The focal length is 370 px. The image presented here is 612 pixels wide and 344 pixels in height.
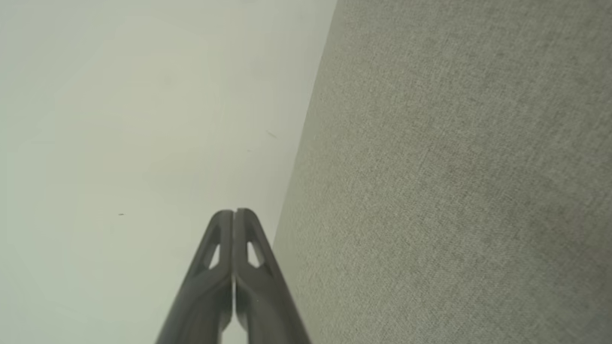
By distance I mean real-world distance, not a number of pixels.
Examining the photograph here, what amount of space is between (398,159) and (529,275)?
11.0cm

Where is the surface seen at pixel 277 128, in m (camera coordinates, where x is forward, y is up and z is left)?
(0.612, 0.070, 0.049)

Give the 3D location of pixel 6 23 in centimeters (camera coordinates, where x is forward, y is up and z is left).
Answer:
(47.7, 21.3, 42.0)

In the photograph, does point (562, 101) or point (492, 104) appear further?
point (492, 104)

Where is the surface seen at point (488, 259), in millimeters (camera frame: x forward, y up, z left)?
(172, -39, -79)

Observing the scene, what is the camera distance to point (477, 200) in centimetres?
18.3

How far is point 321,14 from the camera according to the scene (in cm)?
56.5

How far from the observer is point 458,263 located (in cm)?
18.5

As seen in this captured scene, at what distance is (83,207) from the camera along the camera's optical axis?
0.589 meters

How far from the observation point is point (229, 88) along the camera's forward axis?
0.574 meters

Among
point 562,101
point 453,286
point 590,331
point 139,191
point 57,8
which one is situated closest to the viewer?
point 590,331

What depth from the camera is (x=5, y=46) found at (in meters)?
0.486

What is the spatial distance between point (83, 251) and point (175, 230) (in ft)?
0.561

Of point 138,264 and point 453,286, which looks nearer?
point 453,286

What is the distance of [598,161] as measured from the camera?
14.1 centimetres

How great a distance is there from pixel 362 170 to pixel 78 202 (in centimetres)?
52.2

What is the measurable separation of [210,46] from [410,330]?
48.0cm

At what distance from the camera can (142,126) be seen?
56.6 centimetres

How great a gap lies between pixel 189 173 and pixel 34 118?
25.3 cm

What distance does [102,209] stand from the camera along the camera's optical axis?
59.7 cm

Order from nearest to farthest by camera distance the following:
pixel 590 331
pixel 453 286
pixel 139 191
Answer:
pixel 590 331 → pixel 453 286 → pixel 139 191

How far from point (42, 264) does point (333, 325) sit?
1.829 ft

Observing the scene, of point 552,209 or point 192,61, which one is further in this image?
point 192,61
